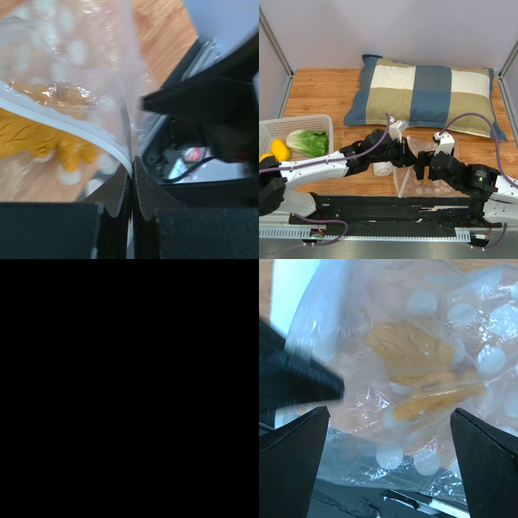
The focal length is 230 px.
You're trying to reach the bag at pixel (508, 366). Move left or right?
Right.
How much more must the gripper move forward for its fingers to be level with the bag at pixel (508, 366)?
Still 10.0 cm.
